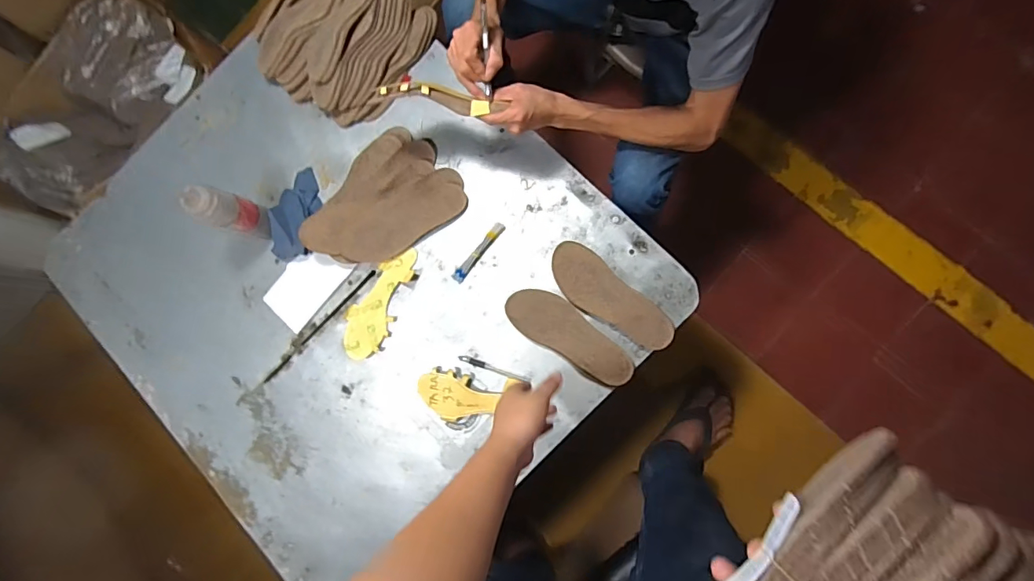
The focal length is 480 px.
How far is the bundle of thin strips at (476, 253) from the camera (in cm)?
87.6
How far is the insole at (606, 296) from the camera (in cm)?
82.6
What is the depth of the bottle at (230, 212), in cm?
83.4
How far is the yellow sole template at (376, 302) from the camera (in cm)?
88.8
